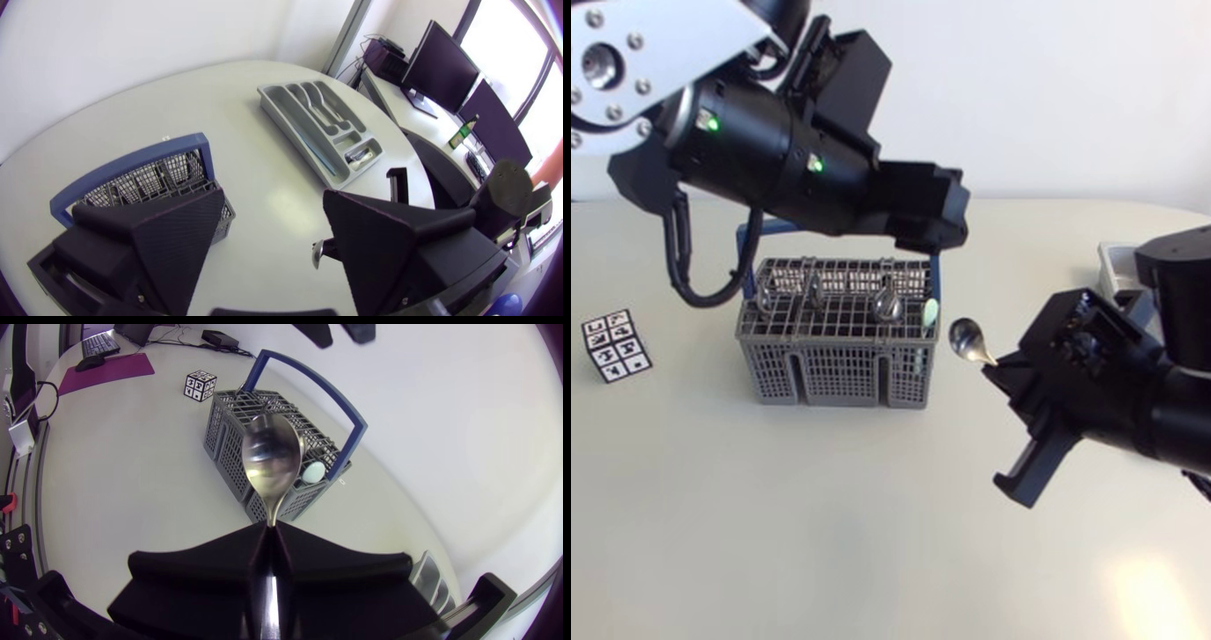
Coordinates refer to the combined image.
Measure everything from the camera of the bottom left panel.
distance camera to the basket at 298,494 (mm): 222
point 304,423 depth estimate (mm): 340
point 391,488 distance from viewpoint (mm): 566
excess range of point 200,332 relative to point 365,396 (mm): 391
